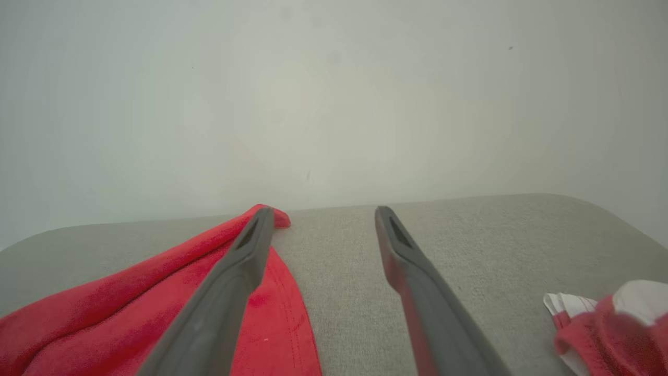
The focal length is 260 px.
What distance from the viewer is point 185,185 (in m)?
0.592

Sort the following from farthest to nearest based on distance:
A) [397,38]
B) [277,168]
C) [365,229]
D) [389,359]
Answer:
1. [277,168]
2. [397,38]
3. [365,229]
4. [389,359]

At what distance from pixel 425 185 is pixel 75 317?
532mm

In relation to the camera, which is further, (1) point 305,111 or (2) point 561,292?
(1) point 305,111

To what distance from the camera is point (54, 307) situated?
18.7 centimetres

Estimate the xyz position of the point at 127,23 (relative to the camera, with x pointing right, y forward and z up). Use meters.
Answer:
(-0.379, 0.458, 0.304)

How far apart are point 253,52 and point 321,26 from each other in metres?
0.129

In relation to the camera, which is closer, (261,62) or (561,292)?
(561,292)

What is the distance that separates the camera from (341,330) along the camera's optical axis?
0.208 meters

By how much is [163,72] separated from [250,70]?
17.7 cm

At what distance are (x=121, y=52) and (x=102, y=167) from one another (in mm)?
285

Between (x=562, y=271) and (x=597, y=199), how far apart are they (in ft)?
1.362

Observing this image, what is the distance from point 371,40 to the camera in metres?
0.430

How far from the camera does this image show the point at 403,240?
0.299ft

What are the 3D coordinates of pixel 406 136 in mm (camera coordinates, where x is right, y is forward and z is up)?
(142, 492, 97)

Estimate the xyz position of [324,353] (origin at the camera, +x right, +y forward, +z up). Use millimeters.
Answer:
(-6, 193, -127)

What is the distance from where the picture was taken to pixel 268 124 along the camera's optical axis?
51.0cm

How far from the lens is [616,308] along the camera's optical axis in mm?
149

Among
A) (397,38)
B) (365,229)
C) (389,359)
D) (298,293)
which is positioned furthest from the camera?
(397,38)

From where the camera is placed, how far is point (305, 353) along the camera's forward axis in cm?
19.1

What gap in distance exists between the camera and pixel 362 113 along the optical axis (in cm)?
48.2

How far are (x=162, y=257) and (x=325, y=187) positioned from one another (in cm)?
35.3
